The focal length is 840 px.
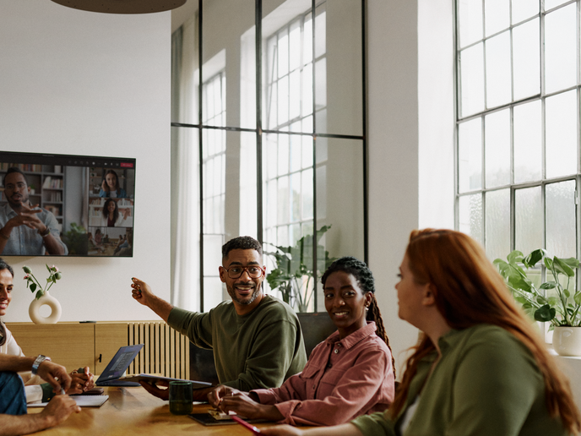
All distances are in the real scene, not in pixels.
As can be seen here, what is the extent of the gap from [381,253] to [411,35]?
1757mm

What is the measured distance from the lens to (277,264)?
697cm

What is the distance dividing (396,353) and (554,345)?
2069mm

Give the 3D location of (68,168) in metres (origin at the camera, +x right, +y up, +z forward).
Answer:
(-1.55, 0.35, 6.05)

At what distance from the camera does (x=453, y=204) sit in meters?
6.36

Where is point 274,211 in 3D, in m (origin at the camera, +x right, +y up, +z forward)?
(-0.13, 0.05, 7.08)

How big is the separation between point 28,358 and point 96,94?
3.58 metres

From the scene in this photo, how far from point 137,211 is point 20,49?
1.39m

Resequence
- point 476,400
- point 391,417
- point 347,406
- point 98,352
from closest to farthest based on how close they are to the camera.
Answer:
point 476,400 → point 391,417 → point 347,406 → point 98,352

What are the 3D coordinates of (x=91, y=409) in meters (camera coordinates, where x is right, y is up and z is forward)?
(-0.67, -0.65, 2.92)

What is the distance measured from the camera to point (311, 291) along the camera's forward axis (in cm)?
695

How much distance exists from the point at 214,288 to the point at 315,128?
1590mm

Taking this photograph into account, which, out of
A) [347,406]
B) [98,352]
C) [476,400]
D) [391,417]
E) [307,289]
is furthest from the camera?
[307,289]

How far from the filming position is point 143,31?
20.7ft

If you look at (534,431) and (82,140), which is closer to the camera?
(534,431)

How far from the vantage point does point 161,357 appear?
5917 mm

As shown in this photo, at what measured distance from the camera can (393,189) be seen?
6669 mm

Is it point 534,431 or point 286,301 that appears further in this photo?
point 286,301

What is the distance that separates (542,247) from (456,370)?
146 inches

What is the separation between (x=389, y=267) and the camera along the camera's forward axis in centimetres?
670

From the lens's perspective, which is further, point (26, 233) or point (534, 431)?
point (26, 233)

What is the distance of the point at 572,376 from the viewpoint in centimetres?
457

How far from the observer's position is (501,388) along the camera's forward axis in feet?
5.40
